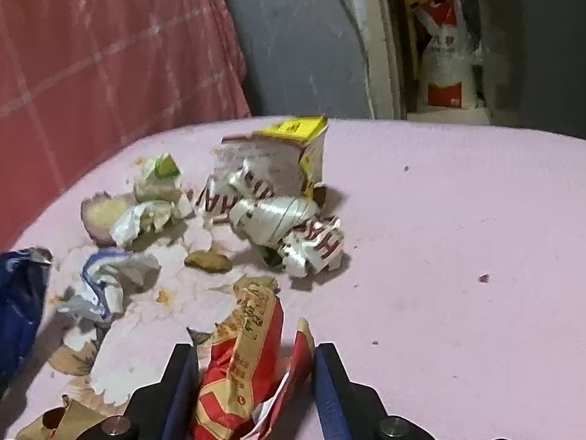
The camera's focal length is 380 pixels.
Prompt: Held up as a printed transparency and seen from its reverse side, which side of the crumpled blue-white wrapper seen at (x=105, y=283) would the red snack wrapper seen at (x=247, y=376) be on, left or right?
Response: Left.

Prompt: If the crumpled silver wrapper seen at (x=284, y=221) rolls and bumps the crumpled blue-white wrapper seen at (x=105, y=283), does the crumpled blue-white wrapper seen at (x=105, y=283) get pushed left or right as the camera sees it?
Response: Left.

